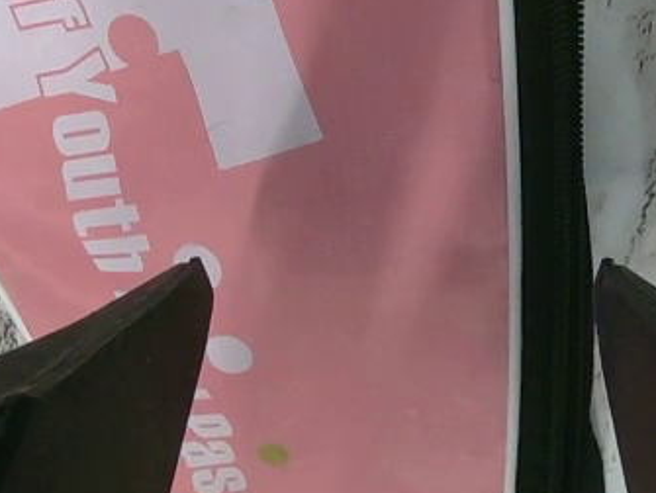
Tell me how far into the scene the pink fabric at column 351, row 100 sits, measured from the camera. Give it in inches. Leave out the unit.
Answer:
6.2
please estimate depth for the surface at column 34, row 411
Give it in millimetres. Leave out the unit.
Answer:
92
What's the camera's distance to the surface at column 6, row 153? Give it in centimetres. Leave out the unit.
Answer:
19.2
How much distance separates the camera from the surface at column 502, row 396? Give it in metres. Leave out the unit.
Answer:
0.180
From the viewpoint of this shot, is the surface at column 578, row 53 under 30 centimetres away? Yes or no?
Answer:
yes
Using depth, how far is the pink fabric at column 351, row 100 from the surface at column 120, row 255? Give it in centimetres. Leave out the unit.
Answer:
7.1
